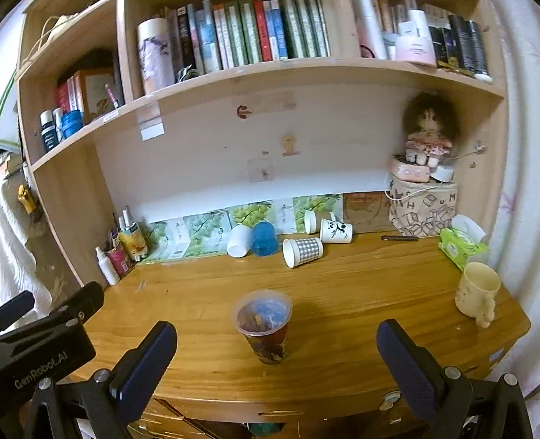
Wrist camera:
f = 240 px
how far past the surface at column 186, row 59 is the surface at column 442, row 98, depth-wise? The surface at column 442, row 98 is 9 centimeters farther back.
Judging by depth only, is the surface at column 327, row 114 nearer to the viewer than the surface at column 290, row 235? yes
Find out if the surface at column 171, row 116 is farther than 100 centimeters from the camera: no
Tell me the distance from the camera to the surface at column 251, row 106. It's 62 centimeters away.
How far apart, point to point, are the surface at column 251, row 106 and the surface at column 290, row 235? Roughly 41 centimeters in a straight line.
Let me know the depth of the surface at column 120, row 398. Estimated at 5 centimeters.
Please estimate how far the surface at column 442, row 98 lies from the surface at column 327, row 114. Around 37 centimeters, point to point.
